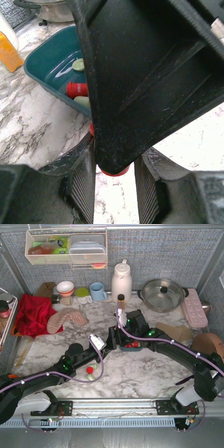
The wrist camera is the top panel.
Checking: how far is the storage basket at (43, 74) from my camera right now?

Around 16.0 in.

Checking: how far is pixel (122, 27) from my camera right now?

Around 2.7 in.

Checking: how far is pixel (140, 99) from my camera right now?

Around 3.1 in.

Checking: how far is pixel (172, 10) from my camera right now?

Around 2.3 in.

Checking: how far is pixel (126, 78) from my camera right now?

Around 3.0 in.

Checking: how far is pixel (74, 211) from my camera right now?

Around 2.8 in.

